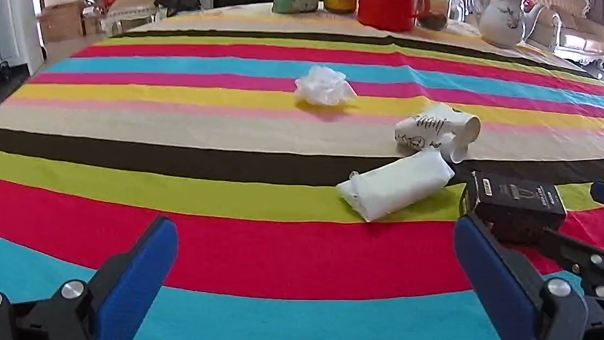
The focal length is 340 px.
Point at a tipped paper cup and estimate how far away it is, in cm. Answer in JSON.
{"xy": [437, 129], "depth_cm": 29.9}
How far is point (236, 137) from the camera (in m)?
0.328
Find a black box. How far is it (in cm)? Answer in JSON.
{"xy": [516, 200], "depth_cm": 21.5}
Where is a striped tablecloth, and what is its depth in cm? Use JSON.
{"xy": [264, 257], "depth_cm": 21.1}
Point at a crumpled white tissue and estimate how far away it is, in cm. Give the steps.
Position in the image: (323, 86)
Edges: (295, 84), (351, 87)
Apparent size = sqrt((351 - 295)^2 + (87 - 84)^2) = 56 px
Real size ≈ 6.8 cm
Depth = focal length * real size / apparent size = 340 * 6.8 / 56 = 41.3 cm
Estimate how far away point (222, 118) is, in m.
0.356
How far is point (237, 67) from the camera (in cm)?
47.8
